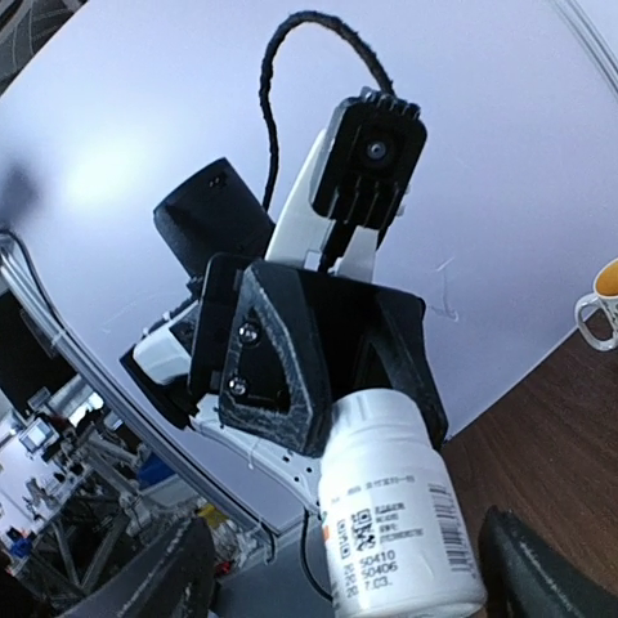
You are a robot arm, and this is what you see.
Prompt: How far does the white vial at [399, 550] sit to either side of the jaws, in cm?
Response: 1.0 centimetres to the right.

